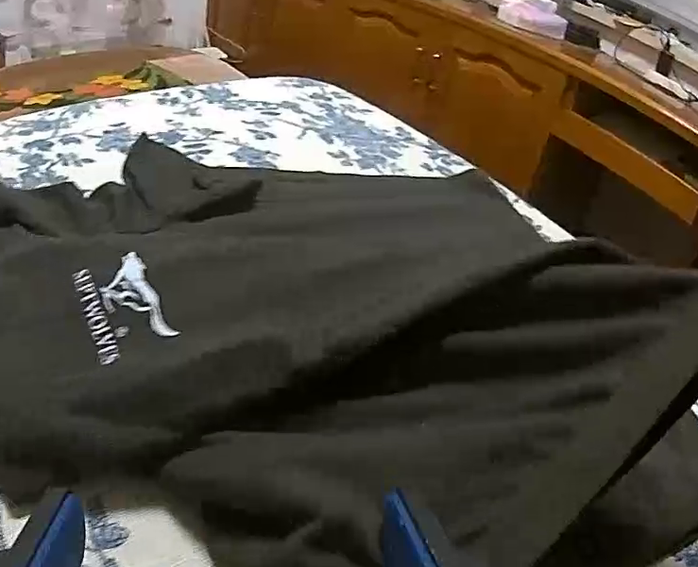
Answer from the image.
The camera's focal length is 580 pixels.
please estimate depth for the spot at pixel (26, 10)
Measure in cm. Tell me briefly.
The depth is 155.0 centimetres.
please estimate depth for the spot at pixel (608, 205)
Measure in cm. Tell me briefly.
The depth is 131.9 centimetres.
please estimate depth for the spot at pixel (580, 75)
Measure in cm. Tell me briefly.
The depth is 111.3 centimetres.
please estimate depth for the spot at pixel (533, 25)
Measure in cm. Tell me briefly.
The depth is 127.2 centimetres.
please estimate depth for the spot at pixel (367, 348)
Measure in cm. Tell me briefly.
The depth is 17.2 centimetres.
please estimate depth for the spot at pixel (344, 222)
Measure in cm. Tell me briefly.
The depth is 26.8 centimetres.
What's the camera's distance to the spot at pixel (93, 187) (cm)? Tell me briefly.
27.7 centimetres or so.
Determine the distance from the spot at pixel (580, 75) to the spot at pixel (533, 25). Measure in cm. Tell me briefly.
approx 24.5 centimetres
